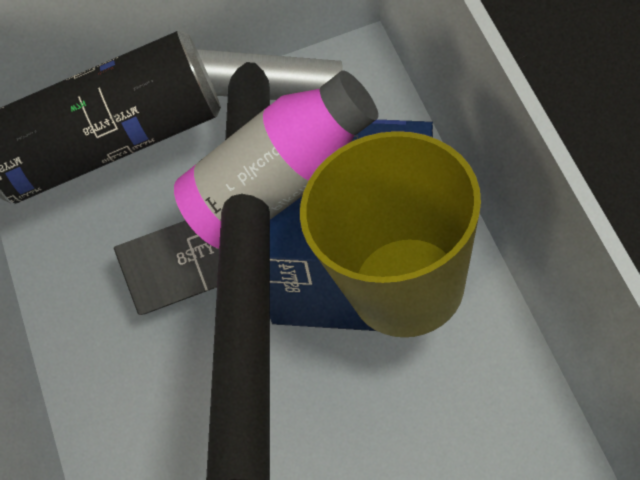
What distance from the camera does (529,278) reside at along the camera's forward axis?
2.116 ft

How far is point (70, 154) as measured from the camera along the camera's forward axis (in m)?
0.628

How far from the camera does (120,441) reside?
65.6 cm

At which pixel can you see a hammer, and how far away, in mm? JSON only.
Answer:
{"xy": [247, 271], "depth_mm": 526}

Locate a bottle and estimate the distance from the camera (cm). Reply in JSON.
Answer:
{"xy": [274, 152], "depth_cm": 56.2}

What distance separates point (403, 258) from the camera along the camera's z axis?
58.7cm

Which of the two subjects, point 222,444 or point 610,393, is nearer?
point 222,444

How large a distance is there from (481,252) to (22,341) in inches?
11.00

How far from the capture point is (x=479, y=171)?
0.667 metres

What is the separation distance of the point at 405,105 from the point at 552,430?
236mm

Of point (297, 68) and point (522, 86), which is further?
point (297, 68)

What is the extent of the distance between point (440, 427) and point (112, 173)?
0.892 feet

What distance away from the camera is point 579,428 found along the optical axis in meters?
0.634

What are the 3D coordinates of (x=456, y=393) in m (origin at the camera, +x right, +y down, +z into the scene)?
(0.078, 0.088, 0.650)

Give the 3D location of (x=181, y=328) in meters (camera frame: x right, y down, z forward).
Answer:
(-0.083, 0.053, 0.686)

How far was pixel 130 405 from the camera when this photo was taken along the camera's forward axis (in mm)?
666

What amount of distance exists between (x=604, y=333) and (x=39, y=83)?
38.2cm

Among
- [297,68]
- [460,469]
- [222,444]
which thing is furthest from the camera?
[297,68]

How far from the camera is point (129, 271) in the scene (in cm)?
65.3
